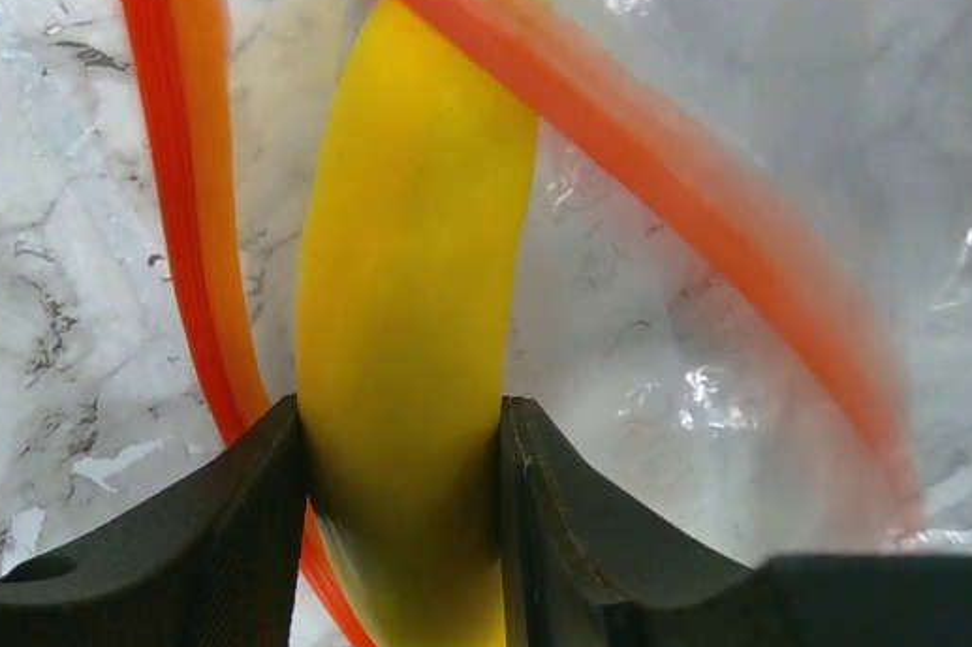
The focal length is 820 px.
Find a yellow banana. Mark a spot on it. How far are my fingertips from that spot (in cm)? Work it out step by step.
Where the fingertips would meet: pixel (406, 415), depth ~ 14.9 cm
Yellow banana: pixel (423, 172), depth ~ 11.5 cm
Ahead = object depth - fingertip depth = 11.5 - 14.9 = -3.4 cm
Right of the fingertips ~ 0.4 cm
Down from the fingertips ~ -3.8 cm
Distance = sqrt(ahead**2 + right**2 + down**2) = sqrt((-3.4)**2 + 0.4**2 + (-3.8)**2) = 5.1 cm
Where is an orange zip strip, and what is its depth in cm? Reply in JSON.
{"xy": [175, 38], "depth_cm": 12.7}
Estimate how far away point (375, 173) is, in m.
0.12
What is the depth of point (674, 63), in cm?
14.1
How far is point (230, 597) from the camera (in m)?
0.08
